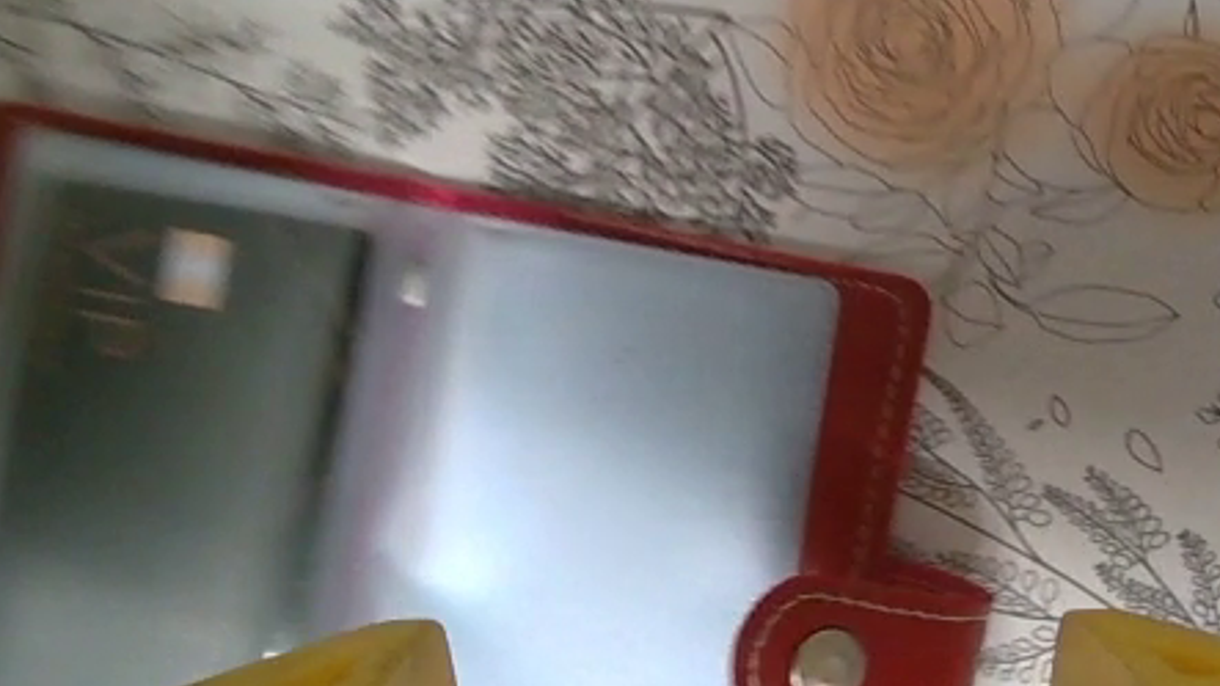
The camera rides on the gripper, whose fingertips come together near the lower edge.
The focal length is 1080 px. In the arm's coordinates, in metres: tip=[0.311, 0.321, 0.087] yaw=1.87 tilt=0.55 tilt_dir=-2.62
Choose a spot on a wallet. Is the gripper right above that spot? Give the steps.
Wallet: at (265, 400)
Going straight down, the gripper lands at: (811, 534)
Offset right in the image ≈ -0.087 m
Offset up in the image ≈ 0.021 m
Image right, in the arm's axes = (cos(yaw), sin(yaw)) = (cos(1.87), sin(1.87)) = (-0.295, 0.956)
Image up, in the arm's axes = (-sin(yaw), cos(yaw)) = (-0.956, -0.295)
Move = offset right * image right + offset up * image up = -0.087 * (-0.295, 0.956) + 0.021 * (-0.956, -0.295) = (0.006, -0.089) m
Target = tip + move = (0.311, 0.321) + (0.006, -0.089) = (0.317, 0.232) m
Length of the move = sqrt(0.006^2 + (-0.089)^2) = 0.089 m
Lined up (within 0.02 m)? 0.089 >= 0.02, so no
